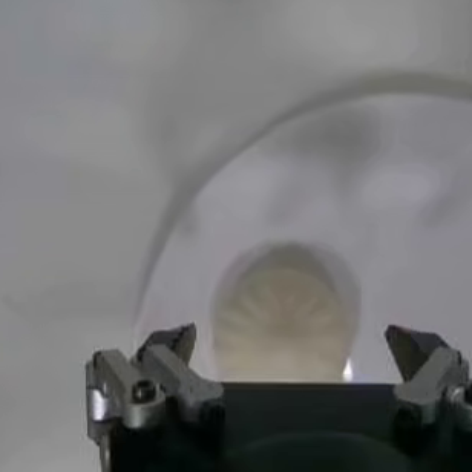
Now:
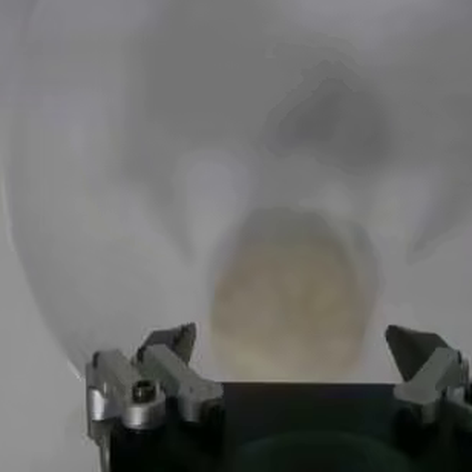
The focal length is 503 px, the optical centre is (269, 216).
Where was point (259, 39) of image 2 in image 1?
[343, 247]
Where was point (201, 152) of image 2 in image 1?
[295, 342]
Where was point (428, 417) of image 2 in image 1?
on the gripper
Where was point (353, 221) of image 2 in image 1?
hidden
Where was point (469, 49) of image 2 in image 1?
out of view
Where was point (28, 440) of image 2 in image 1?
out of view
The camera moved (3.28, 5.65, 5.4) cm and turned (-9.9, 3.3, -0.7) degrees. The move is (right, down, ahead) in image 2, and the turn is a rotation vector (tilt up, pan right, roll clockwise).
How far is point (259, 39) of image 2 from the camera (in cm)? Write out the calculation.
Same point in image 1: (343, 247)
Lens distortion: small
Without the rotation = (343, 247) rotated by (9.9, -3.3, 0.7) degrees = (314, 161)
Parallax in y = 161 − 39 = 122 px
Pixels from centre = 161 − 216 = -55 px
Depth = (focal length × move down − pixels from centre × move ahead) ÷ parallax = (503 × 5.65 − (-55) × 5.4) ÷ 122 = (2841.95 − (-297)) ÷ 122 = 3138.95 ÷ 122 = 25.7 cm
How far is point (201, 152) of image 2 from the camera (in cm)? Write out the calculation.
Same point in image 1: (295, 342)
Lens distortion: small
Without the rotation = (295, 342) rotated by (9.9, -3.3, 0.7) degrees = (265, 253)
Parallax in y = 253 − 152 = 101 px
Pixels from centre = 253 − 216 = 37 px
Depth = (focal length × move down − pixels from centre × move ahead) ÷ parallax = (503 × 5.65 − 37 × 5.4) ÷ 101 = (2841.95 − 199.8) ÷ 101 = 2642.15 ÷ 101 = 26.2 cm
